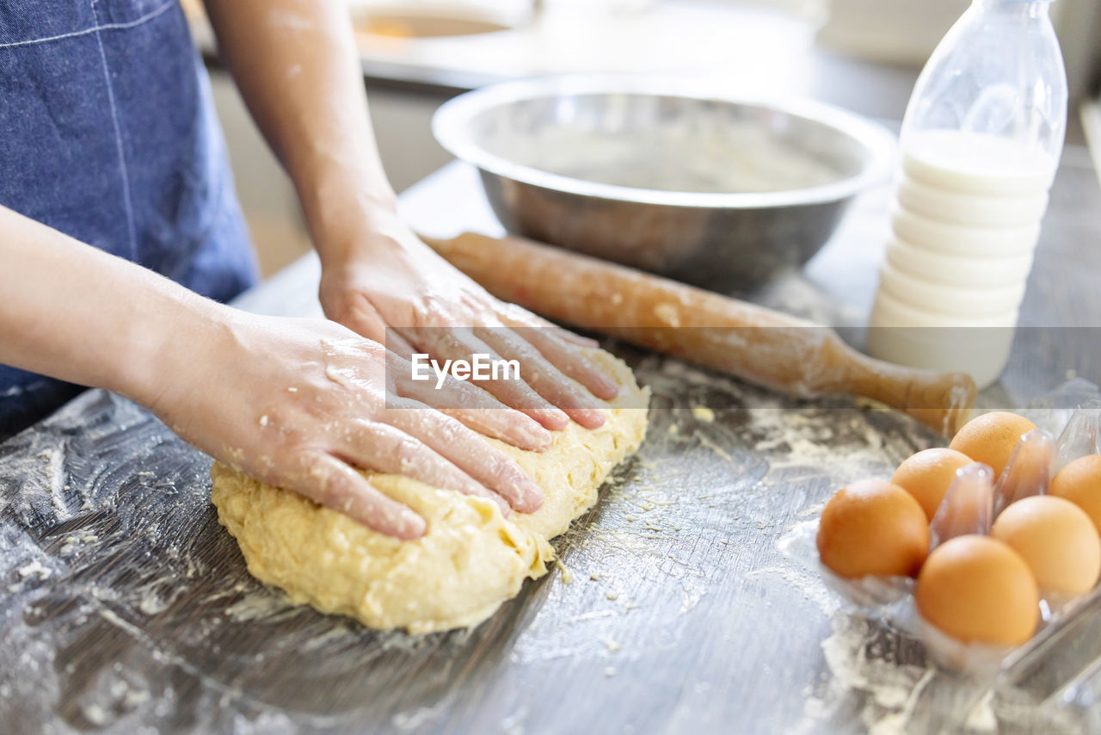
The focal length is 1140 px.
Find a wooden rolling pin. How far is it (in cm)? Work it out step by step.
Position in the image: (702, 325)
Edges: (428, 242), (970, 409)
Size in pixels = sqrt((970 - 428)**2 + (409 - 242)**2) = 567 px
Real size ~ 32.4 cm
Distance = focal length * real size / size in pixels = 1140 * 32.4 / 567 = 65.1 cm
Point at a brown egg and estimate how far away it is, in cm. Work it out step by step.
Position in the image: (979, 592)
Edges: (923, 566), (1036, 618)
Size in pixels = sqrt((1036 - 923)**2 + (618 - 566)**2) = 124 px
Real size ~ 4.9 cm
Distance = focal length * real size / size in pixels = 1140 * 4.9 / 124 = 45.0 cm
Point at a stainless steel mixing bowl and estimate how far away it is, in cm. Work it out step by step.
Position in the image: (664, 173)
Edges: (436, 137), (882, 180)
Size in pixels = sqrt((882 - 436)**2 + (180 - 137)**2) = 448 px
Real size ~ 30.4 cm
Distance = focal length * real size / size in pixels = 1140 * 30.4 / 448 = 77.4 cm
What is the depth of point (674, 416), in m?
0.62
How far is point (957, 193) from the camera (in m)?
0.59
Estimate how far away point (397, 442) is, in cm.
49.4
